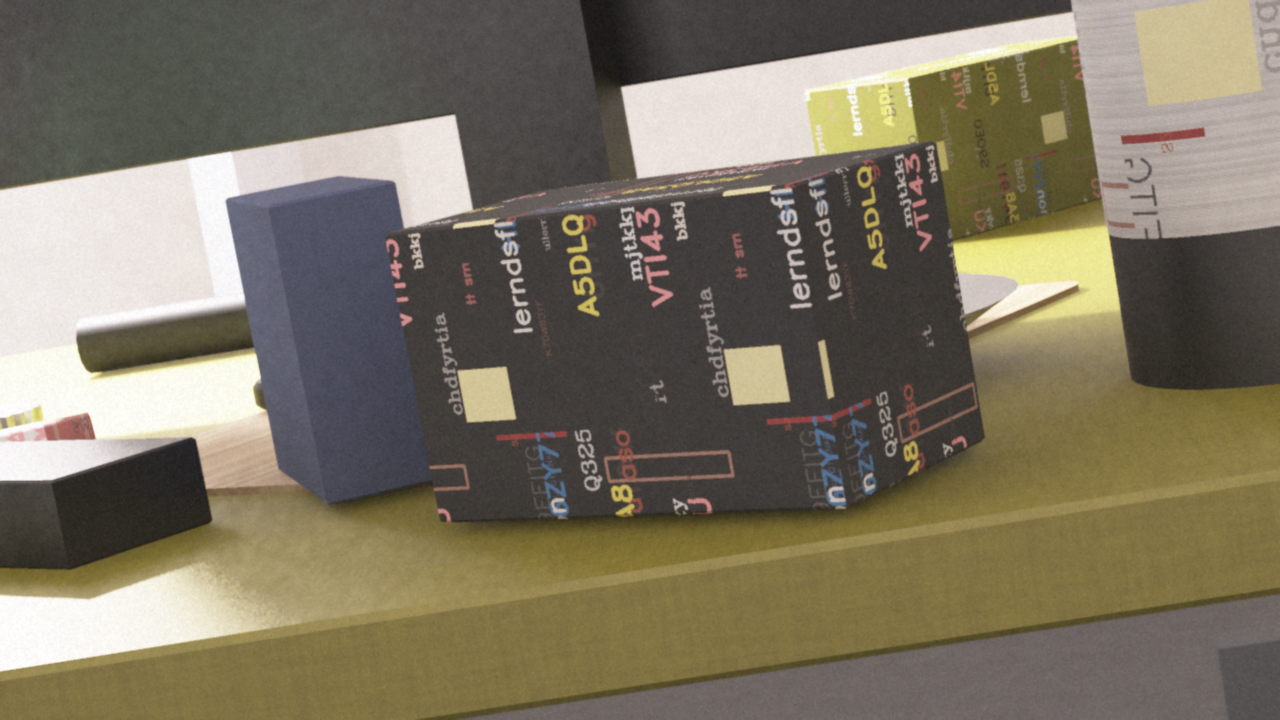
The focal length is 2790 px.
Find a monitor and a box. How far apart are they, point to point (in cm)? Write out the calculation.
Monitor: pixel (399, 70), depth ≈ 102.8 cm
Box: pixel (979, 128), depth ≈ 115.9 cm
Difference across the image ≈ 23.0 cm
Depth difference = 115.9 - 102.8 = 13.1 cm
Straight-line distance = √(difference across the image² + depth difference²) = √(23.0² + 13.1²) = 26.5 cm
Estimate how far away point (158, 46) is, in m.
1.06
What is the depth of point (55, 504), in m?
0.75
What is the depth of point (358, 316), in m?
0.76
